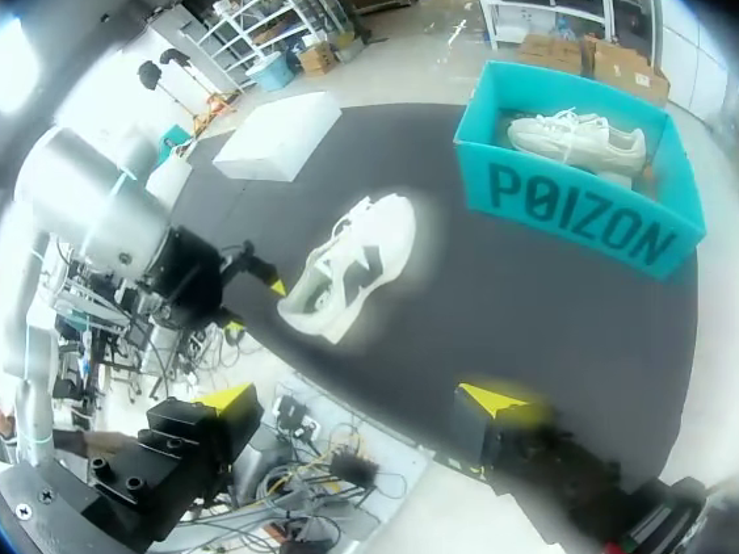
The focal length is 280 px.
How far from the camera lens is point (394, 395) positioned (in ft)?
1.31

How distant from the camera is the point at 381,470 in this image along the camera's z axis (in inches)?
35.80

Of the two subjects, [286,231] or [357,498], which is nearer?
[286,231]

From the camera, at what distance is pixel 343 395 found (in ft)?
1.41

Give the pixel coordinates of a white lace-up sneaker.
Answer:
[349,272]

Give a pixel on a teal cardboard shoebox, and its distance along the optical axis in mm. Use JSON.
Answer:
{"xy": [579, 221], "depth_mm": 319}

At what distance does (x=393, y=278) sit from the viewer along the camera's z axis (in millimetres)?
472

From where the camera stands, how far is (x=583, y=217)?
1.008ft

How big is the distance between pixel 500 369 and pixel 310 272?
336mm

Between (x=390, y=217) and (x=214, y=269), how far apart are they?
0.28 meters

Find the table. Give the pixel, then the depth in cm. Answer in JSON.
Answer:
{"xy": [513, 311], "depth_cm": 37.4}

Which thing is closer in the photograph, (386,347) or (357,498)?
(386,347)

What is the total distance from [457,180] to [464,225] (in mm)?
105

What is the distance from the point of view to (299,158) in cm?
68.8

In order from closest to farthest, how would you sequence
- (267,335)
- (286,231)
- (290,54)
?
(267,335), (286,231), (290,54)

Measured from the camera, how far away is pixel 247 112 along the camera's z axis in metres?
3.30

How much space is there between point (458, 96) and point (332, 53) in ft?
6.71

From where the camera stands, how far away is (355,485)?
899mm

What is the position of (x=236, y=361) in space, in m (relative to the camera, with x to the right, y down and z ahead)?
(-0.830, 0.526, 1.538)

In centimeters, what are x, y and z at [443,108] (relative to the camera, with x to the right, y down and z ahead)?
(19.0, -43.1, 59.6)
